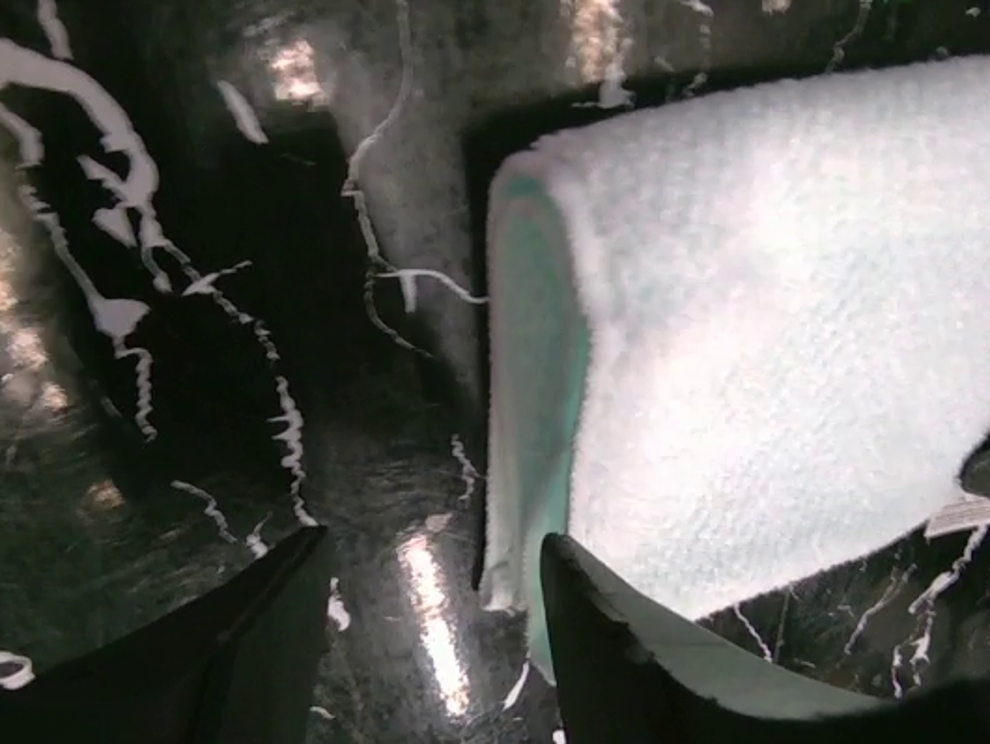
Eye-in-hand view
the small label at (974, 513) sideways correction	19.0 cm right
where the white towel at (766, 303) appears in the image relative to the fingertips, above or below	above
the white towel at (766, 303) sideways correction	6.6 cm right
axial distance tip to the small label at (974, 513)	7.0 cm
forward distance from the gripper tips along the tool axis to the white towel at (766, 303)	3.5 cm
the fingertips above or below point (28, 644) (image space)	above
